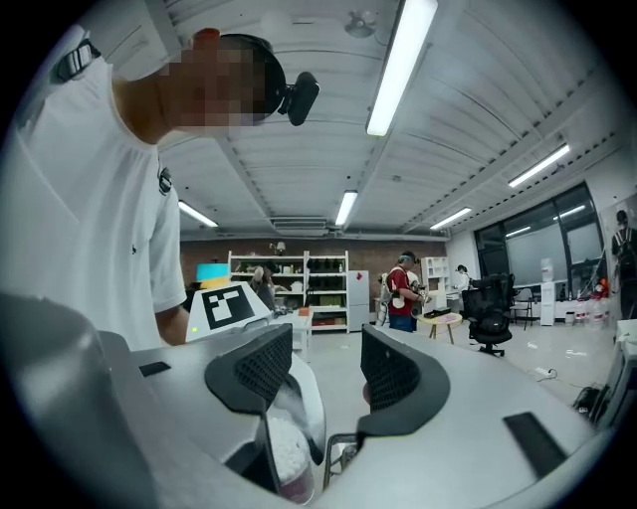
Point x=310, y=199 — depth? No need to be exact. approximately 10 feet
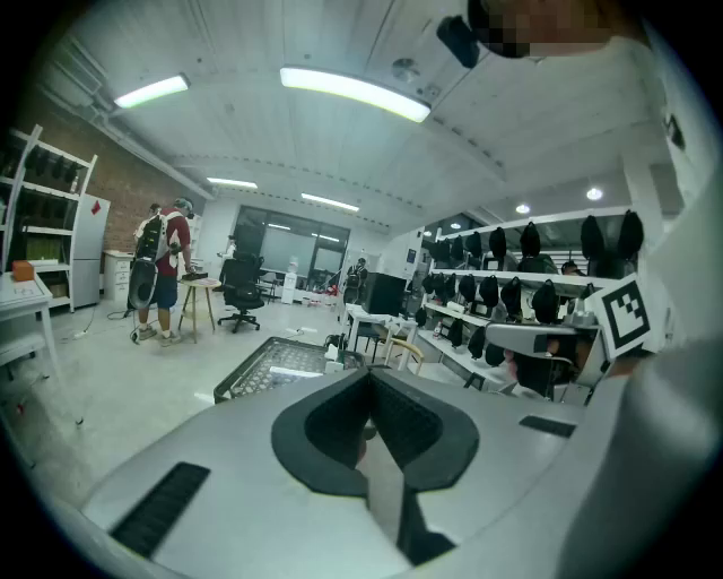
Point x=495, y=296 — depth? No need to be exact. approximately 4 feet
